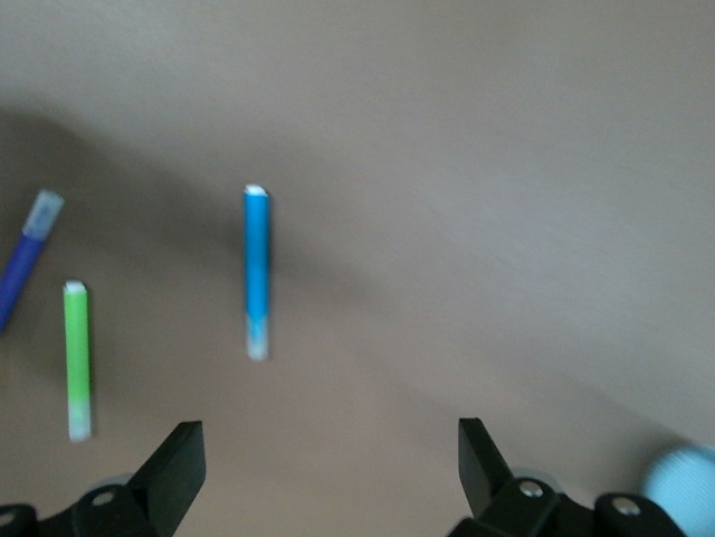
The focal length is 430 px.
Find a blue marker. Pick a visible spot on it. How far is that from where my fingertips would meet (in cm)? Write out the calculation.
Where the fingertips would meet: pixel (331, 427), depth ≈ 16.4 cm
Blue marker: pixel (258, 270), depth ≈ 31.6 cm
Forward = object depth - fingertip depth = 31.6 - 16.4 = 15.2 cm
Right of the fingertips ≈ -6.3 cm
Down from the fingertips ≈ -6.0 cm
Straight-line distance = √(forward² + right² + down²) = √(15.2² + (-6.3)² + (-6.0)²) = 17.5 cm
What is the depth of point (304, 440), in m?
0.358
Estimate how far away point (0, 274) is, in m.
0.334
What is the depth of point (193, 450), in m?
0.140
